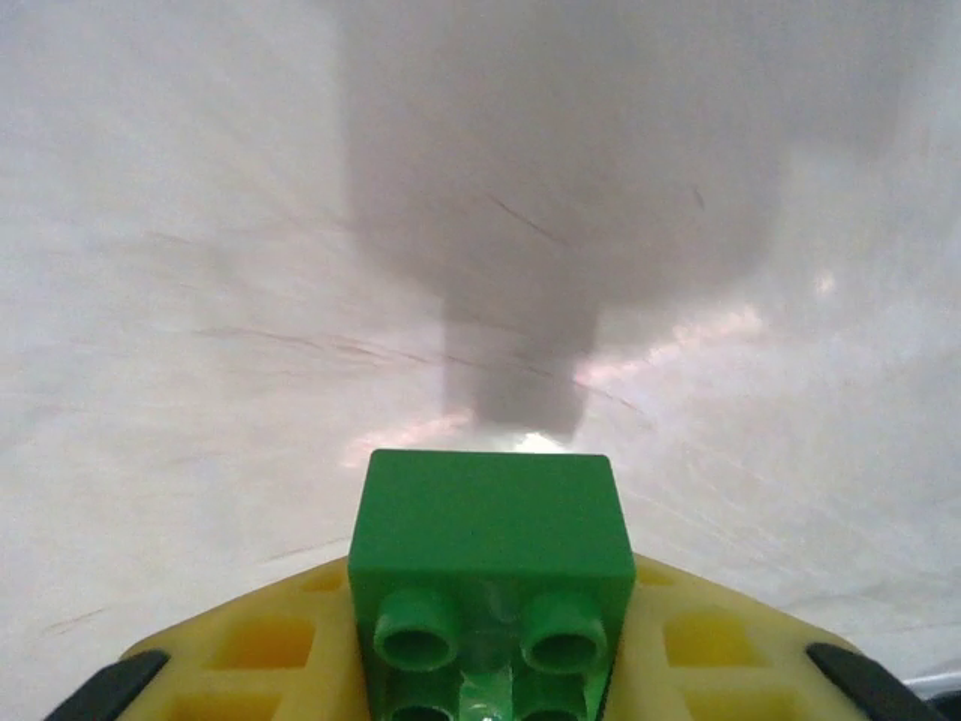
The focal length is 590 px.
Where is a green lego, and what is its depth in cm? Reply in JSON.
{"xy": [491, 562], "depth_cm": 6.5}
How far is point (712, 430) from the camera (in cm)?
13.5
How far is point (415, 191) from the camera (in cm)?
12.2
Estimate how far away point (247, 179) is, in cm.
12.6
